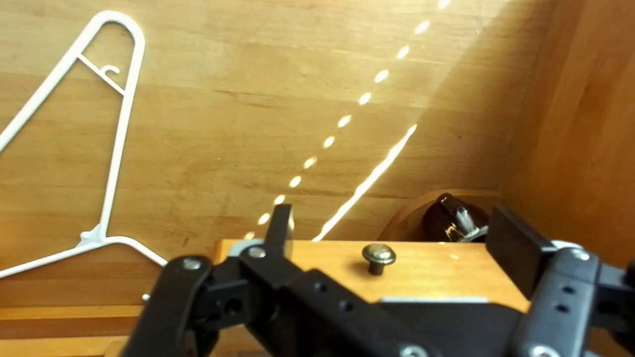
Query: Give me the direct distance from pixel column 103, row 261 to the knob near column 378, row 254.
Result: 34.6 cm
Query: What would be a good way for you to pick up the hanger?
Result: Close your gripper gently around one of its thin bars and lift slowly so it doesn't bend or catch.
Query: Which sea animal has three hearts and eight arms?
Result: An octopus.
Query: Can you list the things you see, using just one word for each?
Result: Hanger, knob, wood, gripper, sunlight.
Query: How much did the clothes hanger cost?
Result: I can't tell the hanger's price from this photo.
